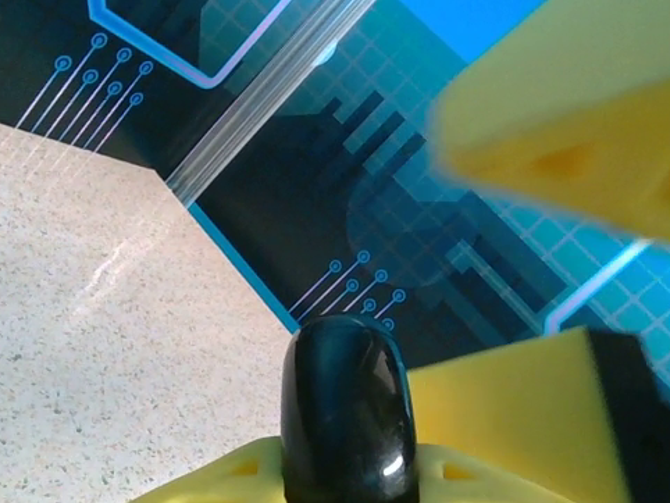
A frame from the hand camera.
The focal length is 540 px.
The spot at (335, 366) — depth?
~3.0 inches

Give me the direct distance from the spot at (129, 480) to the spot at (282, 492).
~12.0 inches

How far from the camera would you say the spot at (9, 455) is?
~11.2 inches

